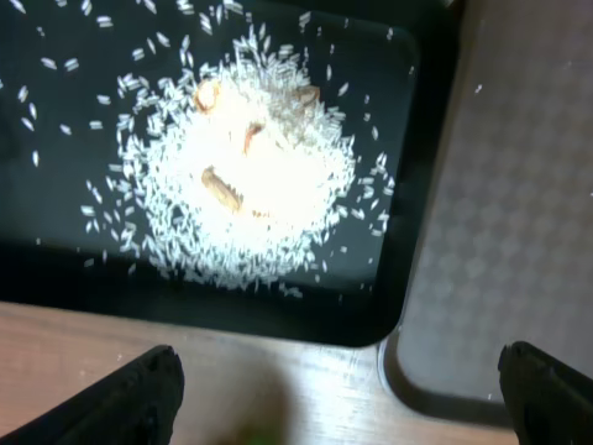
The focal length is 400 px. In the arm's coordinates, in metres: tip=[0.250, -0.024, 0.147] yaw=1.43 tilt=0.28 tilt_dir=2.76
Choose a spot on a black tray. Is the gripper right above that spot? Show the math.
Black tray: pixel (1, 267)
Going straight down, the gripper lands at: (318, 233)
Error right in the picture ≈ -0.189 m
Error up in the picture ≈ -0.020 m
Picture right, in the arm's axes = (cos(yaw), sin(yaw)) = (cos(1.43), sin(1.43)) = (0.140, 0.990)
Picture up, in the arm's axes = (-sin(yaw), cos(yaw)) = (-0.990, 0.140)
Move = error right * picture right + error up * picture up = -0.189 * (0.140, 0.990) + (-0.020) * (-0.990, 0.140) = (-0.007, -0.190) m
Target = tip + move = (0.250, -0.024) + (-0.007, -0.190) = (0.243, -0.214) m
Length of the move = sqrt((-0.007)^2 + (-0.190)^2) = 0.190 m
Lined up (within 0.02 m)? 0.190 >= 0.02, so no
